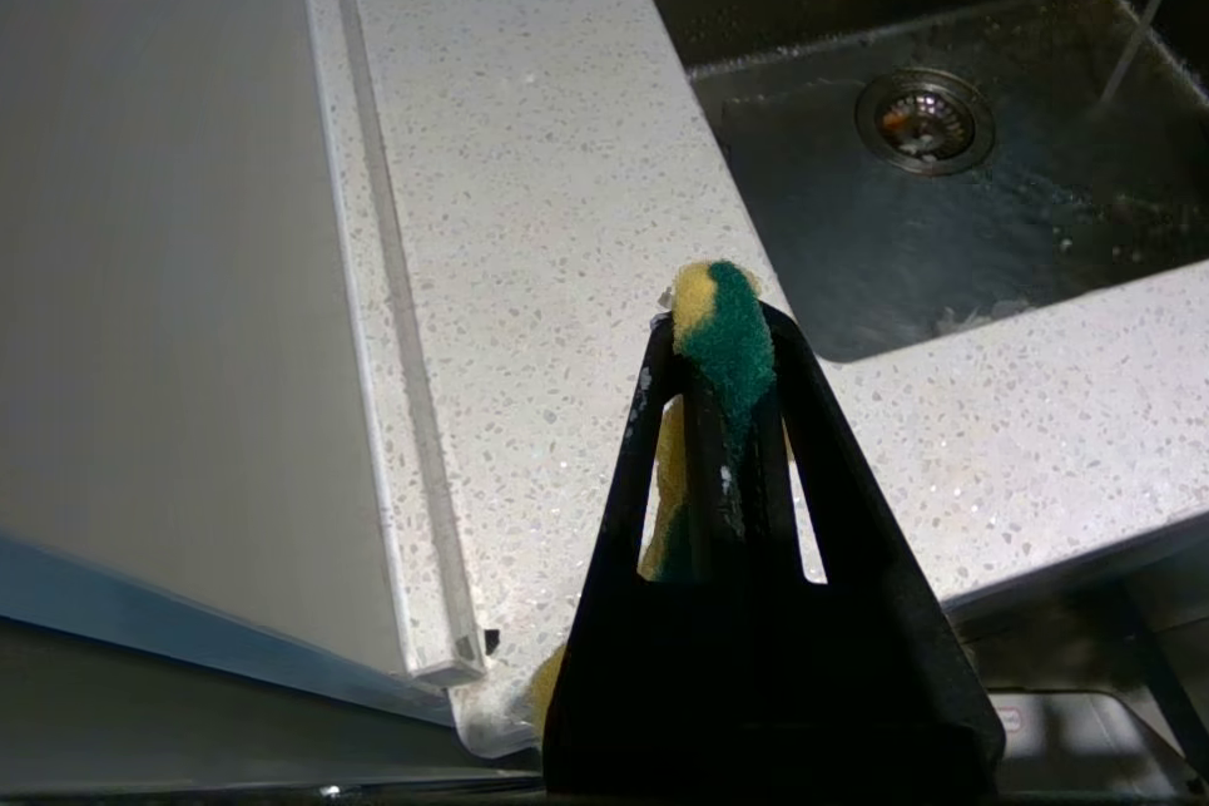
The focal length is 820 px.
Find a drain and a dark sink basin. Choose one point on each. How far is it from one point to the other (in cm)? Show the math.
Drain: pixel (927, 130), depth: about 69.6 cm
Dark sink basin: pixel (898, 33), depth: about 73.3 cm
Difference across the image: about 10.0 cm
Depth difference = 73.3 - 69.6 = 3.7 cm
Distance = sqrt(difference across the image^2 + depth difference^2) = sqrt(10.0^2 + 3.7^2) = 10.7 cm
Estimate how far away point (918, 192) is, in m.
0.664
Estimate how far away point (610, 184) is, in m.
0.386
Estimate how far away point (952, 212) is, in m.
0.655
